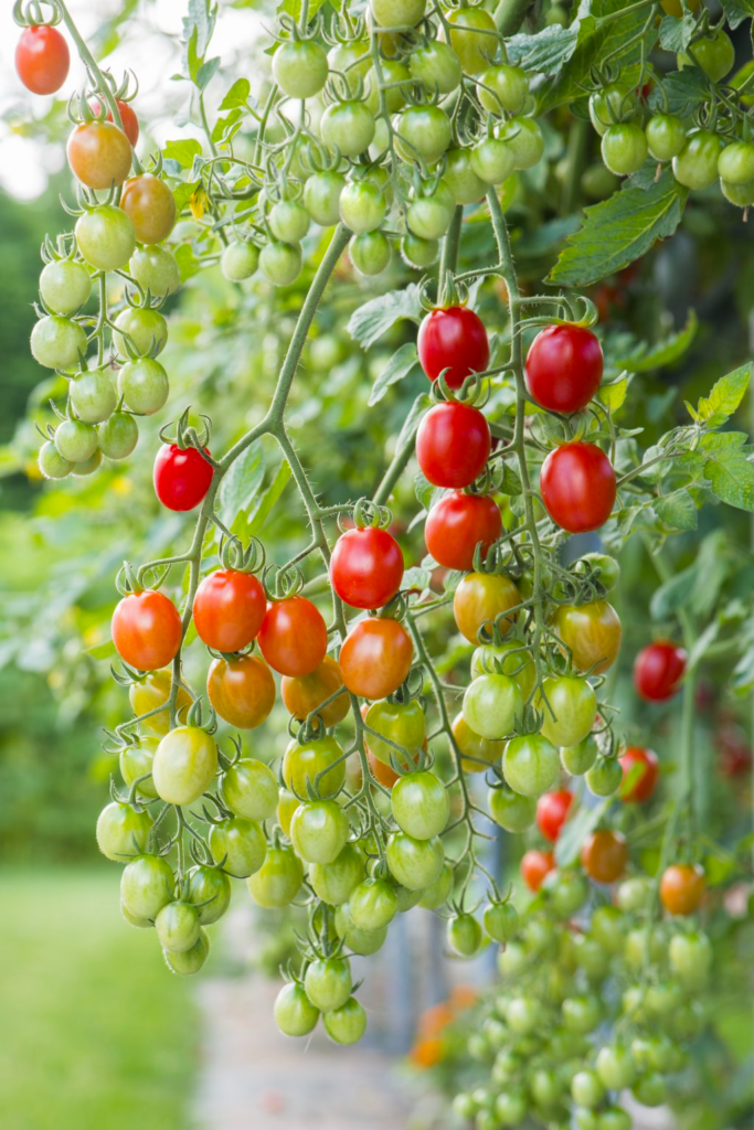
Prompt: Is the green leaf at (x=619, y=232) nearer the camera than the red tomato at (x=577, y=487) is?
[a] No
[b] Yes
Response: a

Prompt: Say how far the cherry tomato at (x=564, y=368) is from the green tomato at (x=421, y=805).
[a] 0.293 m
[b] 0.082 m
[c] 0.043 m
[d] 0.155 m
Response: d

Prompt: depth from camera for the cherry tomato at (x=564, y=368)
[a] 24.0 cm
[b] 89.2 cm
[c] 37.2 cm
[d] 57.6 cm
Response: d

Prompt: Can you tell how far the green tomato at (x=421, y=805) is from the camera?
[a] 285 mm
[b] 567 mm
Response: b

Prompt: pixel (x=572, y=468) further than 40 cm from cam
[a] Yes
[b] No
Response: a

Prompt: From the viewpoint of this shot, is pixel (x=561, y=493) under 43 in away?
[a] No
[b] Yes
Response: b

